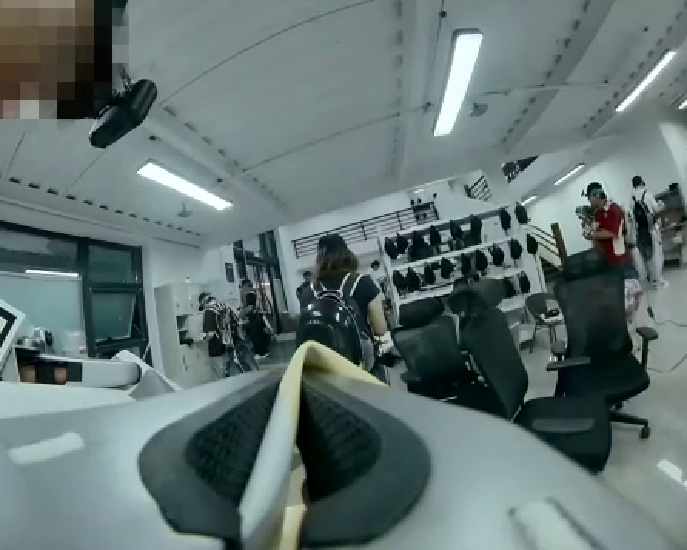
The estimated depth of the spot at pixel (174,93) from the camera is 110.2 cm.
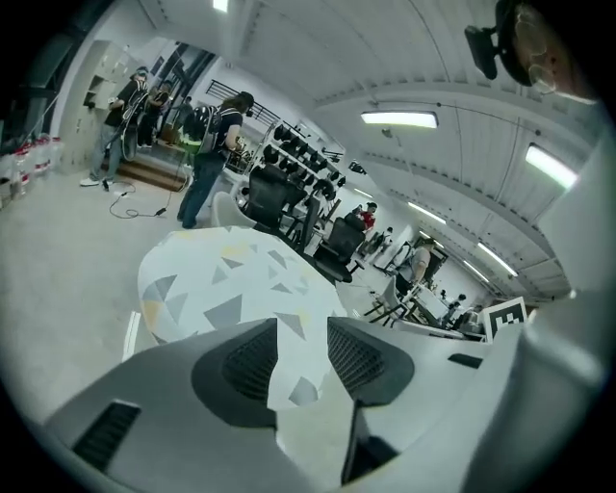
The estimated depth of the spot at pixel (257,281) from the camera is 43.1 cm.
